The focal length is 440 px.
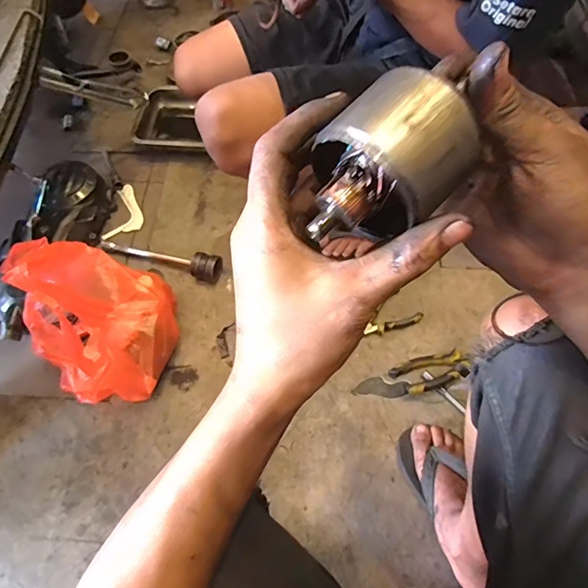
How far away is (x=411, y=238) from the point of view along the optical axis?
189mm

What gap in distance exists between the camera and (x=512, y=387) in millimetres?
367

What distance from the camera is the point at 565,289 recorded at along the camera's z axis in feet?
0.831

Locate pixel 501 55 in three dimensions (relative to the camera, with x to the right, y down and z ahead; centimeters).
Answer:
(9.1, -10.5, 19.6)

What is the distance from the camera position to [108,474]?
28.41 inches

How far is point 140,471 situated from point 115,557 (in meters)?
0.540

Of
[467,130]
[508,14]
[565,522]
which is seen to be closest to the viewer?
[467,130]

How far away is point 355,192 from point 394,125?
0.100ft

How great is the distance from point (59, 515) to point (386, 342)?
630 mm

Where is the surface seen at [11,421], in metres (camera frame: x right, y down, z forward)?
(-0.491, 0.222, 0.740)

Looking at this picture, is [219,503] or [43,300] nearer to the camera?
[219,503]

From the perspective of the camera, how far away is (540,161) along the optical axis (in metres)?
0.213

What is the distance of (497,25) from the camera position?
1.906ft

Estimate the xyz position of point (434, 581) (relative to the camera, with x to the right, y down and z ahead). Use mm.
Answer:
(210, 430, 661)

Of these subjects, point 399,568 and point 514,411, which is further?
point 399,568

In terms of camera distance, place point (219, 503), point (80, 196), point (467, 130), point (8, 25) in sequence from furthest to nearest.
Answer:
point (80, 196) > point (8, 25) > point (219, 503) > point (467, 130)

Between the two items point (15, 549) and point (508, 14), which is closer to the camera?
point (508, 14)

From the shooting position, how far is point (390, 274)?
19.3 cm

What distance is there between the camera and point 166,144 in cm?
105.9

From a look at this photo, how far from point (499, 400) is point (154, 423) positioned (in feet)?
1.948

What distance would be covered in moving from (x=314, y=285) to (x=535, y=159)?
0.123 meters

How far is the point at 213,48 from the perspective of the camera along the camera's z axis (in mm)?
824

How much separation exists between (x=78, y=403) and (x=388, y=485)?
555mm
